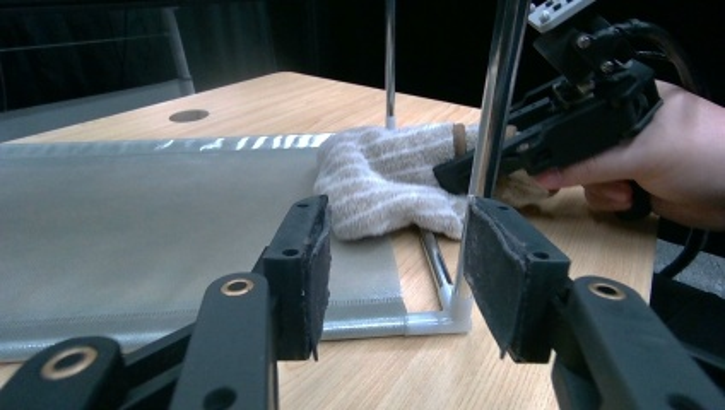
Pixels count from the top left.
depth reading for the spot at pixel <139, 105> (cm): 157.7
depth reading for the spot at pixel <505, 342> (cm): 8.1
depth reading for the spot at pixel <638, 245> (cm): 26.1
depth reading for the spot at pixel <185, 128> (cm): 45.2
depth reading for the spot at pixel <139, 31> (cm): 158.1
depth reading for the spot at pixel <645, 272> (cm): 23.7
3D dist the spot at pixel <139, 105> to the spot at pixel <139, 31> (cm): 31.8
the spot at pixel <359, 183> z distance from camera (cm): 26.4
